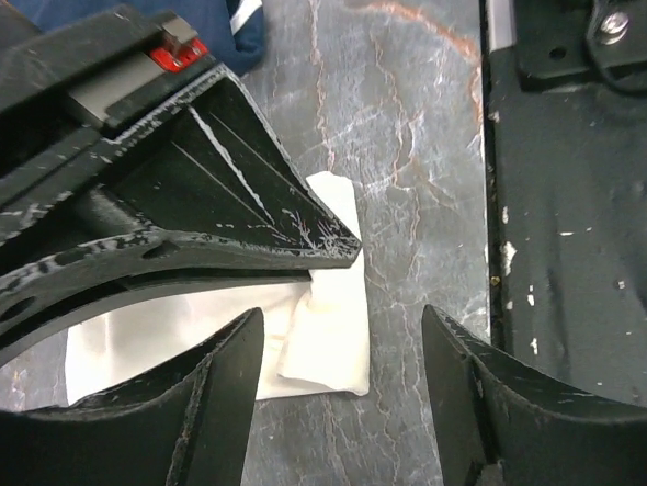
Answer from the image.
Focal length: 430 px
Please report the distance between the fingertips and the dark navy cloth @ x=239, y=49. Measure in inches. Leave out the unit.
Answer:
6.5
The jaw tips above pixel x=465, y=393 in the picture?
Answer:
yes
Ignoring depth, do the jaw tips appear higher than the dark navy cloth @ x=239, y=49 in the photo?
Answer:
no
